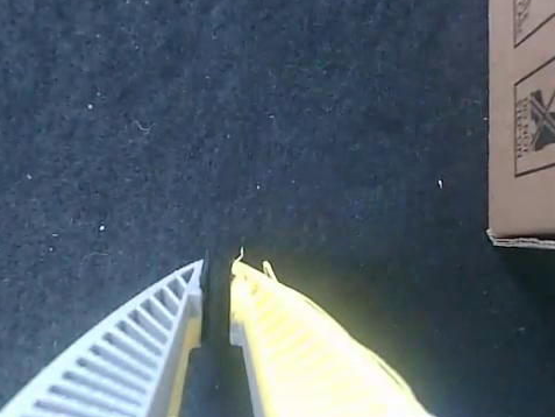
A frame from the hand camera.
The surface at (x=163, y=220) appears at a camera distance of 15.9 cm.
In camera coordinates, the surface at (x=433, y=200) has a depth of 15.8 cm.
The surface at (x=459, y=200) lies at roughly 15.8 cm from the camera.
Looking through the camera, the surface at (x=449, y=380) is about 15.5 cm away.
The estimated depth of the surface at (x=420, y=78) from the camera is 16.0 cm.
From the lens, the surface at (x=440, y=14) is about 16.1 cm away.
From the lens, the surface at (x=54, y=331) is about 15.8 cm away.
